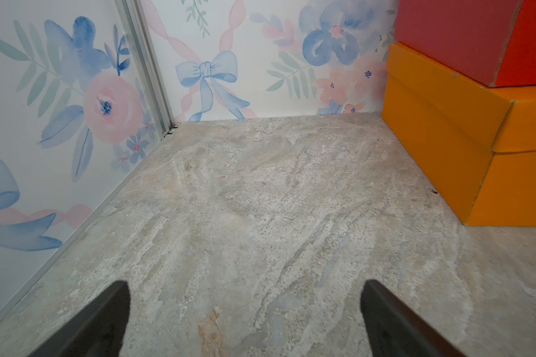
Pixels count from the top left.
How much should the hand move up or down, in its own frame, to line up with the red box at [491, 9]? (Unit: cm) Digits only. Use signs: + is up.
9.5
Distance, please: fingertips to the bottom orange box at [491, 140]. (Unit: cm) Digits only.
22.1
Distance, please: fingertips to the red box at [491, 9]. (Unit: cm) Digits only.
25.8
